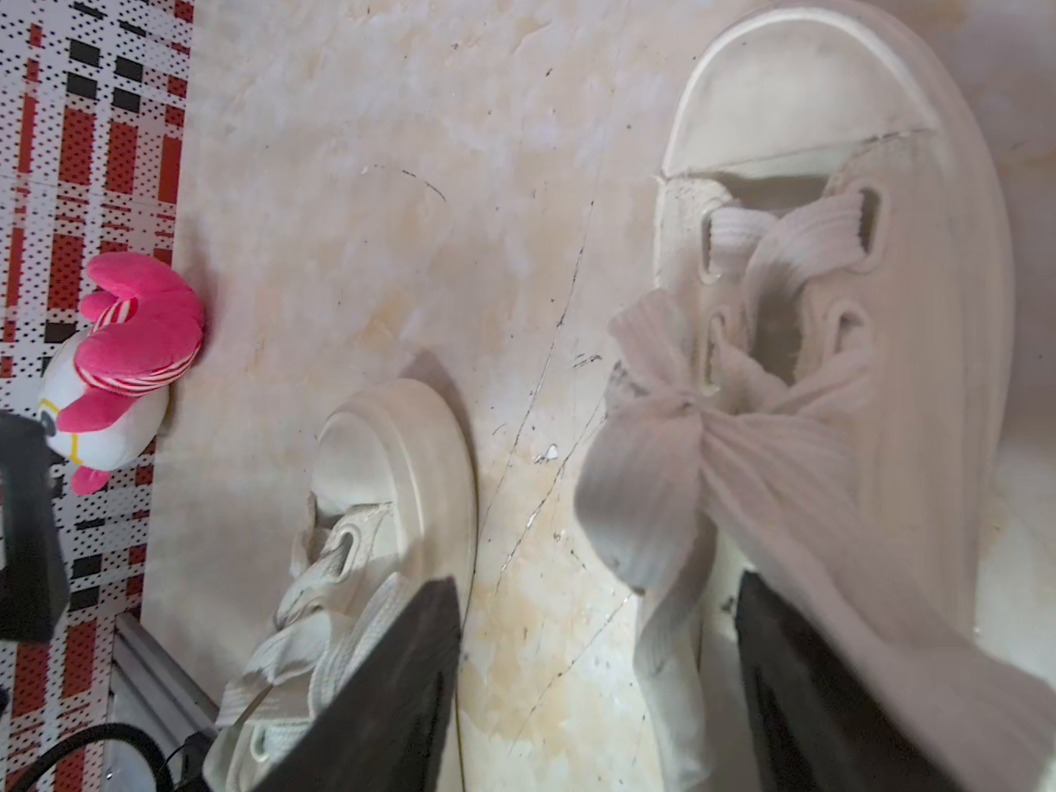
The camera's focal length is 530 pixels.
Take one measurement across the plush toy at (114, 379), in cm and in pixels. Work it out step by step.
True size ≈ 21.0 cm
Edges: (72, 490), (160, 262)
Apparent size = sqrt((160 - 72)^2 + (490 - 262)^2) = 244 px
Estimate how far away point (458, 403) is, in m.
0.28
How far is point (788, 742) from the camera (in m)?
0.08
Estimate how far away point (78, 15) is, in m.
0.52
